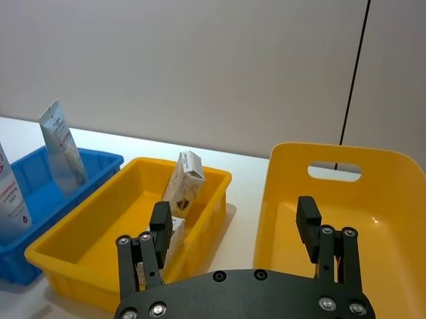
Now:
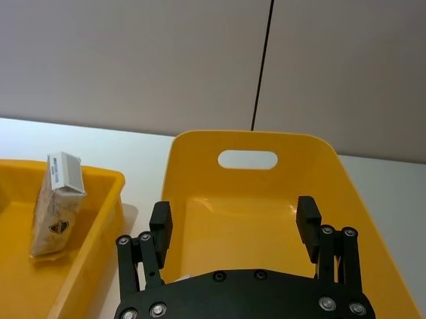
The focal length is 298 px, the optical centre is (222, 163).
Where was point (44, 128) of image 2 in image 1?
[166, 146]
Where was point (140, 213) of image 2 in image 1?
[238, 211]
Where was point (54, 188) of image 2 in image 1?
[185, 171]
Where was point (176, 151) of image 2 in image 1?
[273, 160]
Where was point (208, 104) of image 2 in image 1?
[299, 131]
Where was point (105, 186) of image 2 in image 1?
[216, 182]
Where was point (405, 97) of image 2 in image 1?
out of view
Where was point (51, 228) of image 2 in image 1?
[177, 203]
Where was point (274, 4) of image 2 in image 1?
[361, 46]
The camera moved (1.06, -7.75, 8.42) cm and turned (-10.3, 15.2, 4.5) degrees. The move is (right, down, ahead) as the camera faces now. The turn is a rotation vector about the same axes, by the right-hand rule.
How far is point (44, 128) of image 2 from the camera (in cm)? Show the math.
Same point in image 1: (166, 146)
Lens distortion: small
With the camera's turn undone = (166, 146) rotated by (10.3, -15.2, -4.5) degrees = (71, 95)
Parallax in y = 95 − 128 = -33 px
Pixels from centre = 95 − 163 = -68 px
Depth = (focal length × move down − pixels from centre × move ahead) ÷ parallax = (298 × (-7.75) − (-68) × 8.42) ÷ (-33) = (-2309.5 − (-572.56)) ÷ (-33) = -1736.94 ÷ (-33) = 52.6 cm
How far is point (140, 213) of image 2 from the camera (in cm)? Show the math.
Same point in image 1: (238, 211)
Lens distortion: small
With the camera's turn undone = (238, 211) rotated by (10.3, -15.2, -4.5) degrees = (160, 159)
Parallax in y = 159 − 213 = -54 px
Pixels from centre = 159 − 163 = -4 px
Depth = (focal length × move down − pixels from centre × move ahead) ÷ parallax = (298 × (-7.75) − (-4) × 8.42) ÷ (-54) = (-2309.5 − (-33.68)) ÷ (-54) = -2275.82 ÷ (-54) = 42.1 cm
